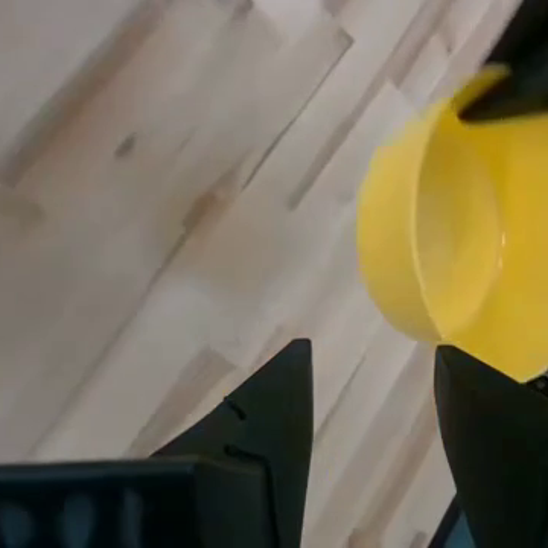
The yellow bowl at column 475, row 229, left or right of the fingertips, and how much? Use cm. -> 7.0 centimeters to the right.
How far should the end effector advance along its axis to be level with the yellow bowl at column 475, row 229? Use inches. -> Approx. 7.2 inches.
